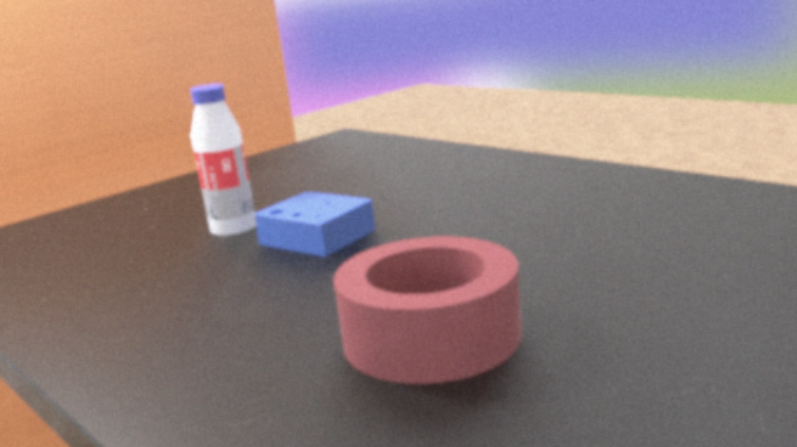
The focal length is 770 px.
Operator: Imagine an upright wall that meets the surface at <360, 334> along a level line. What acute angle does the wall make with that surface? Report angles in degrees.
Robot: 0
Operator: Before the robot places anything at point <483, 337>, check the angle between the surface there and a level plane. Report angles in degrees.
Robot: 90
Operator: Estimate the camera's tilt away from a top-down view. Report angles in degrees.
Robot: 71
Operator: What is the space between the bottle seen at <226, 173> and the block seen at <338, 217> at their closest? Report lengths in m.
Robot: 0.042
